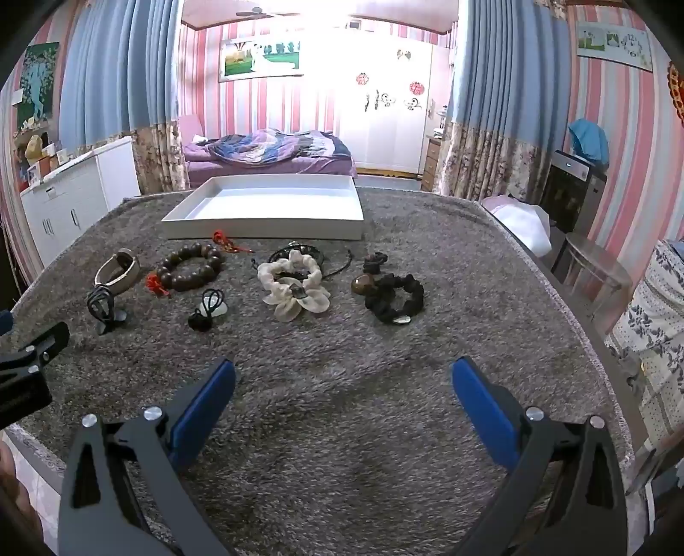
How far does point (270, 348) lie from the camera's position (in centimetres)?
23.1

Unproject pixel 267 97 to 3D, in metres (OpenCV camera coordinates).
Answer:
(-1.157, -2.820, 3.200)

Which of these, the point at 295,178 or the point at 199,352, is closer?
the point at 199,352

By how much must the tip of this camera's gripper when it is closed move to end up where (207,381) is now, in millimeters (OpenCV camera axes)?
(-50, 0, -47)

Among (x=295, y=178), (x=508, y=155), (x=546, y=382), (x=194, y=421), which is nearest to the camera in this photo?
(x=194, y=421)

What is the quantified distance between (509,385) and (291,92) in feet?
14.14

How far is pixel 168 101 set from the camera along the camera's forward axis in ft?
3.48

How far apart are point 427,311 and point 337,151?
2.33 meters

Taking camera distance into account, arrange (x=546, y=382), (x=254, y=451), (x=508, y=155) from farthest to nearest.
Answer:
(x=508, y=155) → (x=546, y=382) → (x=254, y=451)

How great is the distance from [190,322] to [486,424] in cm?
26.2

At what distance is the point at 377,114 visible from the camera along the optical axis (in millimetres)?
3112

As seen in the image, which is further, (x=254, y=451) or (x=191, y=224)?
(x=191, y=224)

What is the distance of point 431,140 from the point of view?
9.074 feet

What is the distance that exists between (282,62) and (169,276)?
4206mm

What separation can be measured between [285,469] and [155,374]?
146mm

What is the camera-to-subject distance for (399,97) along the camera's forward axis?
2942 mm

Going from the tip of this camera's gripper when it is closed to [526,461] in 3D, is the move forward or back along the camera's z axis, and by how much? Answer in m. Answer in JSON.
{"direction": "back", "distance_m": 0.087}

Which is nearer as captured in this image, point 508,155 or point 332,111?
point 508,155

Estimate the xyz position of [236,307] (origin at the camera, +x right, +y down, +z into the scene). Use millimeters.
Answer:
(-115, 28, 268)

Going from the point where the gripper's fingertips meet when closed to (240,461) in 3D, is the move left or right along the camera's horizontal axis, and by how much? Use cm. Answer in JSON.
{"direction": "left", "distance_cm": 7.3}

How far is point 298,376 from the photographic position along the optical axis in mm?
209

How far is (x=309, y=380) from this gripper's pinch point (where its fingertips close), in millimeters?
94

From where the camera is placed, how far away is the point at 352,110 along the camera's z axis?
307.7 centimetres

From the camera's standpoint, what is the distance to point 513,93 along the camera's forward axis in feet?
3.84

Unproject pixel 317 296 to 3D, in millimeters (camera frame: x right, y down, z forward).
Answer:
(-27, 16, 279)

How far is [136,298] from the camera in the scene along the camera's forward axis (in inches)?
10.13

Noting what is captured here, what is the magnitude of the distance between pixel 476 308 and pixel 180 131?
6.090ft
